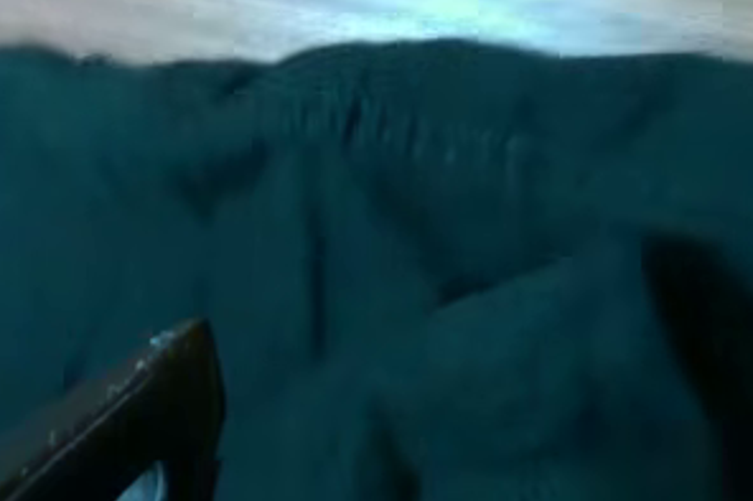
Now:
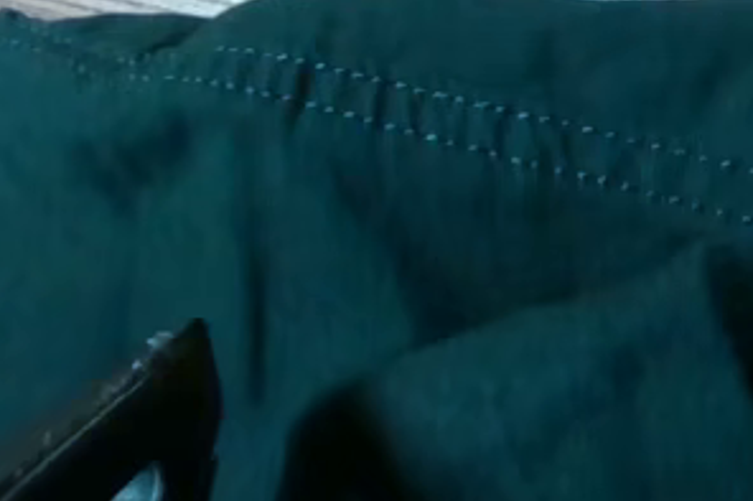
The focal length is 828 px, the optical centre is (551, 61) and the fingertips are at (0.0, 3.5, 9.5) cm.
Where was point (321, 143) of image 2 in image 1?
[368, 162]
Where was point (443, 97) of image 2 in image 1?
[457, 130]
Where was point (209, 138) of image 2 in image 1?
[282, 157]
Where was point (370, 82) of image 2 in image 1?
[403, 119]
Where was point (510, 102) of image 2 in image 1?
[504, 128]
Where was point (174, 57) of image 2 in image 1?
[251, 99]
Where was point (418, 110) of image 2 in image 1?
[439, 139]
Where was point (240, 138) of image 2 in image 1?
[305, 158]
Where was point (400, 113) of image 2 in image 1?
[426, 141]
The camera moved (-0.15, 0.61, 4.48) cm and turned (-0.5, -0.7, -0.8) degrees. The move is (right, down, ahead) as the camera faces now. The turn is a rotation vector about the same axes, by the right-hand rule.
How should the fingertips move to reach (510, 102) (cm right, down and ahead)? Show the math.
Same point in image 1: (504, 128)
Lens distortion: small
With the camera's turn undone = (504, 128) rotated by (0.5, 0.7, 0.8) degrees = (513, 120)
Parallax in y = 120 - 102 = 18 px
Pixels from centre = 120 - 61 = 59 px
Depth = (focal length * move down - pixels from centre * move ahead) / parallax = (828 * 0.61 - 59 * 4.48) / 18 = (505.08 - 264.32) / 18 = 240.76 / 18 = 13.4 cm
Right of the camera = (x - centre x) * depth / focal length = (510 - 551) * 13.4 / 828 = -0.7 cm
Down from the camera = (y - centre y) * depth / focal length = (102 - 61) * 13.4 / 828 = 0.7 cm
From the fingertips = (right, down, depth) - fingertips = (-0.7, 0.7, 13.4) - (0.0, 3.5, 9.5) = (-0.7, -2.8, 3.9) cm
Would closing now pinch that exact spot? no
